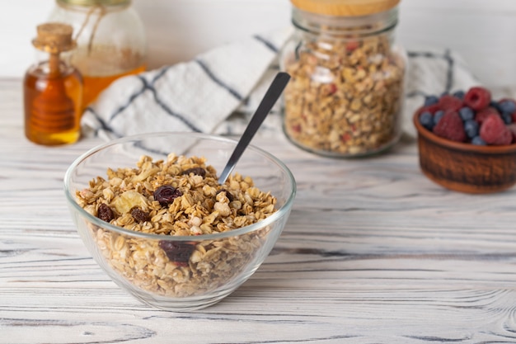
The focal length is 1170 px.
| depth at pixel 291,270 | 31.6 inches |
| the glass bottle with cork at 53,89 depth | 36.9 inches |
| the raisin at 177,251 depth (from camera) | 27.8 inches |
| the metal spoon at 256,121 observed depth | 31.9 inches |
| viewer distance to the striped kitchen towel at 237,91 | 39.9 inches |
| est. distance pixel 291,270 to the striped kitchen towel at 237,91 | 10.1 inches |
